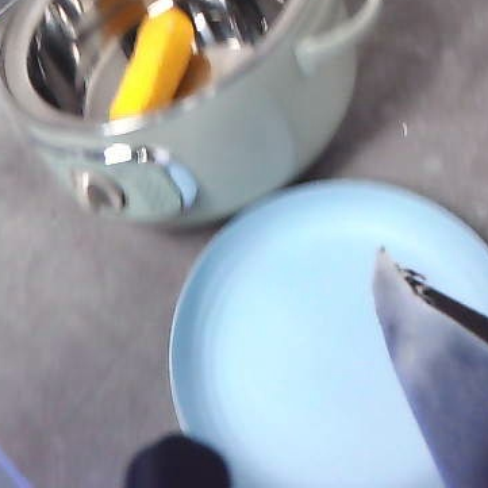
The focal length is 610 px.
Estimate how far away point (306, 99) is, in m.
0.377
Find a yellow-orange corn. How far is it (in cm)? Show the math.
Location: (152, 62)
Edges: (131, 55), (186, 75)
Size in pixels = sqrt((186 - 131)^2 + (75 - 55)^2) = 59 px
True size: about 4.4 cm
Depth = focal length * true size / size in pixels = 610 * 4.4 / 59 = 45.5 cm
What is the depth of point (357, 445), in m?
0.329
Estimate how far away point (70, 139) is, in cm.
37.3
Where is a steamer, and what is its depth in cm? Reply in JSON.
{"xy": [266, 129], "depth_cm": 37.1}
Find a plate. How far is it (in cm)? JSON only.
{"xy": [334, 341], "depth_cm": 36.5}
